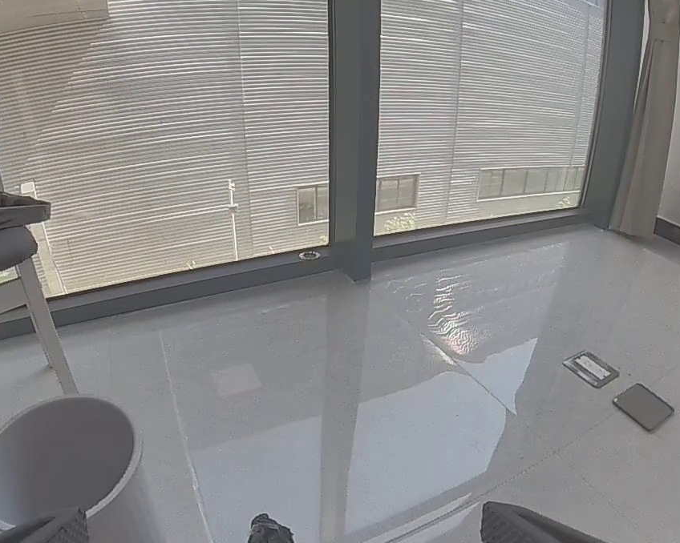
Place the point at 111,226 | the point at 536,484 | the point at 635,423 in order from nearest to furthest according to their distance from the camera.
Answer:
the point at 536,484 < the point at 635,423 < the point at 111,226

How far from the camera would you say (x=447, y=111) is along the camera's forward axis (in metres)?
1.485

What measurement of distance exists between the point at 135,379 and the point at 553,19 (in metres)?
2.054

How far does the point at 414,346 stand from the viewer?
41.57 inches

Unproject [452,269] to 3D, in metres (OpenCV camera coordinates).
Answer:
(0.401, -0.010, 1.478)

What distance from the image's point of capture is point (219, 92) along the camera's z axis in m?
1.106

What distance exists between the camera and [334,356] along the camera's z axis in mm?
1005

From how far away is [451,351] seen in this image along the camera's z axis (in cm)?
104.5

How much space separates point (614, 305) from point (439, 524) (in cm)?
107.0

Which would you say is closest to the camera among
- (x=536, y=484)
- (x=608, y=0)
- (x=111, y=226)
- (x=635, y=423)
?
(x=536, y=484)

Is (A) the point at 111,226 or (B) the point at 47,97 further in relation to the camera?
(A) the point at 111,226

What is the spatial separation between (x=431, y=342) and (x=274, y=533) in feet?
2.359

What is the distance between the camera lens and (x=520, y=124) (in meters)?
1.690

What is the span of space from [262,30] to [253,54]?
7.3cm

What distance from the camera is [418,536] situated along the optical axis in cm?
59.2

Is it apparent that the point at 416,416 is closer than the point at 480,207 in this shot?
Yes

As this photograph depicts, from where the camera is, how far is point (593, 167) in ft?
6.559

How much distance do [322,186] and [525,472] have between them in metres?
1.026

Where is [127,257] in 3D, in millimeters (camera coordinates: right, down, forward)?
(-635, -51, 1150)

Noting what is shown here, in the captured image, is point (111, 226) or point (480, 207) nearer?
point (111, 226)

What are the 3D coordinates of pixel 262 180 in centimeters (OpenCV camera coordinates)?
(-23.7, -28.6, 127.1)

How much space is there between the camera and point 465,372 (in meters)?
0.973

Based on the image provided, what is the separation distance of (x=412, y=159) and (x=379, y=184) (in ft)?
0.521
